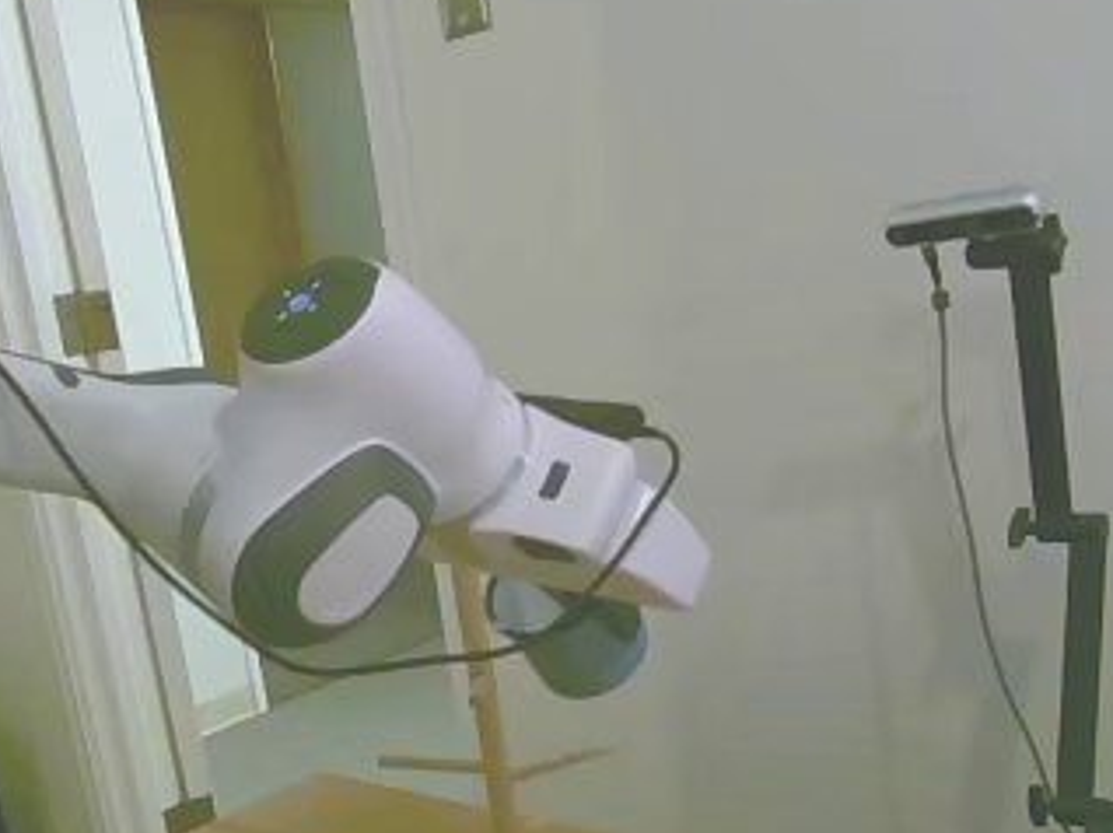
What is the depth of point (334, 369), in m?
0.60
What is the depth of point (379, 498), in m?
0.62
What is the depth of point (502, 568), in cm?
79.9
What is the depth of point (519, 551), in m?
0.70
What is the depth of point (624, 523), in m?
0.70
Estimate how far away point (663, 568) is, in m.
0.71
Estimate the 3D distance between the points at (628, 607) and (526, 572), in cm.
9.0
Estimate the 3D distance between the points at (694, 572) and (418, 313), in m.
0.21
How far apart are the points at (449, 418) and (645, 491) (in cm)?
11.8
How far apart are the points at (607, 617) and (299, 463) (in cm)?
27.3
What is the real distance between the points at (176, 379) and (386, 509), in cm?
15.2
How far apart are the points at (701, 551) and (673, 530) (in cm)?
2.8
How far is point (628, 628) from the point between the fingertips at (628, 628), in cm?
1.8
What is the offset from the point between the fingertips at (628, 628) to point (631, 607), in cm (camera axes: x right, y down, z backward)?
0.1, -1.3, 2.2
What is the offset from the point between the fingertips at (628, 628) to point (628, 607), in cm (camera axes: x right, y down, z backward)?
-0.2, -1.3, 2.7
